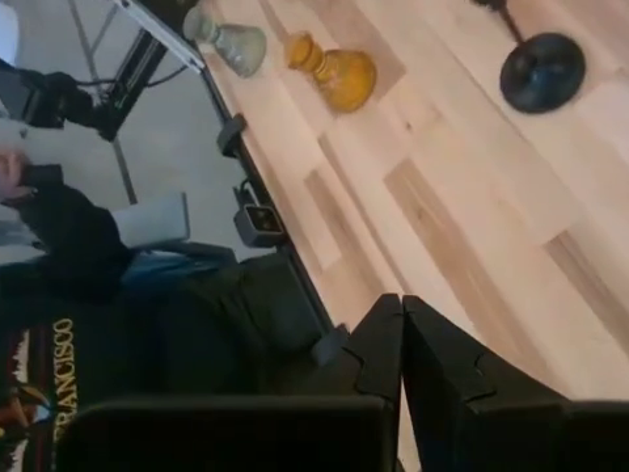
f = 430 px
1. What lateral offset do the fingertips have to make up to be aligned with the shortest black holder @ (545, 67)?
Right by 13.8 cm.
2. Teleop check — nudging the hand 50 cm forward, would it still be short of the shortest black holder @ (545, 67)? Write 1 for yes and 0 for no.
0
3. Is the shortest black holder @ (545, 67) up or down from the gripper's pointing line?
Up.
